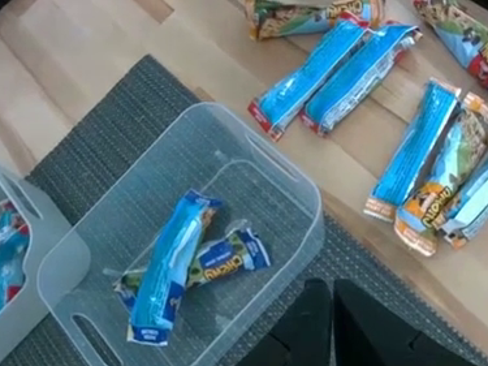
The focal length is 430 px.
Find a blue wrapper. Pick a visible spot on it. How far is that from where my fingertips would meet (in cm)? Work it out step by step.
Where the fingertips would meet: pixel (339, 302), depth ~ 10.9 cm
Blue wrapper: pixel (180, 237), depth ~ 34.1 cm
Ahead = object depth - fingertip depth = 34.1 - 10.9 = 23.2 cm
Right of the fingertips ~ -10.5 cm
Down from the fingertips ~ -1.2 cm
Total distance = sqrt(ahead**2 + right**2 + down**2) = sqrt(23.2**2 + (-10.5)**2 + (-1.2)**2) = 25.5 cm
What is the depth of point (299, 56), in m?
0.411
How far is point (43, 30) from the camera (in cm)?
49.8
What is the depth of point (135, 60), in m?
0.455
